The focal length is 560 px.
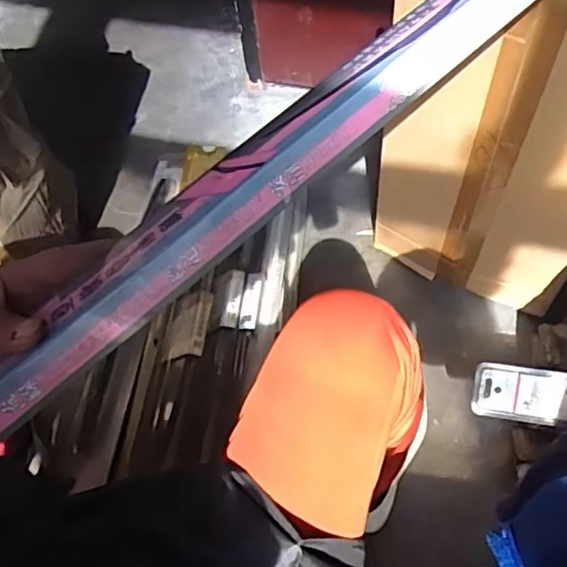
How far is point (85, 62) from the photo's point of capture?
1623 millimetres

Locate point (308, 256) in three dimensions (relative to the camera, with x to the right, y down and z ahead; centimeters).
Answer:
(5.1, -5.2, 107.4)

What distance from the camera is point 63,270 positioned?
0.34 meters

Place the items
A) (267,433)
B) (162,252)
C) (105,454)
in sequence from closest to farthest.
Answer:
1. (162,252)
2. (267,433)
3. (105,454)

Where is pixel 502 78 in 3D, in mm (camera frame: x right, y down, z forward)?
(253, -237, 616)

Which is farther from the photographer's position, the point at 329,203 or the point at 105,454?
the point at 329,203

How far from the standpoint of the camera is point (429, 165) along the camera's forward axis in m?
0.78

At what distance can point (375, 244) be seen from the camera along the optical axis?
1.04 metres

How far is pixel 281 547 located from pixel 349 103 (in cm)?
28.4

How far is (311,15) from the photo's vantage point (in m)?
1.20

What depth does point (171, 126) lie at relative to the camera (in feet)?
4.30

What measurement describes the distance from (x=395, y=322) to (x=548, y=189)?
1.277 ft

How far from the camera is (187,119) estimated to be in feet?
4.32

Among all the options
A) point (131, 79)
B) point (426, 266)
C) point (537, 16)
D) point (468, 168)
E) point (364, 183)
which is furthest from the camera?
point (131, 79)

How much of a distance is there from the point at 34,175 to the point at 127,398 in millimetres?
359

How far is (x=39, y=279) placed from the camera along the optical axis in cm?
34.1

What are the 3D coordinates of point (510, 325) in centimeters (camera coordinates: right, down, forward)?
(39.2, 7.3, 93.1)

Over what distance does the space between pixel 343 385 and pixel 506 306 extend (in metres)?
0.63

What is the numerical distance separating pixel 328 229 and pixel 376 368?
67.5 centimetres

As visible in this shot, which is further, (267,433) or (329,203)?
(329,203)

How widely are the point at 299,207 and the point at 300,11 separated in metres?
0.46

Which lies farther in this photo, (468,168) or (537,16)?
(468,168)

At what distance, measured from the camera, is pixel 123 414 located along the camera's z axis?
32.92 inches
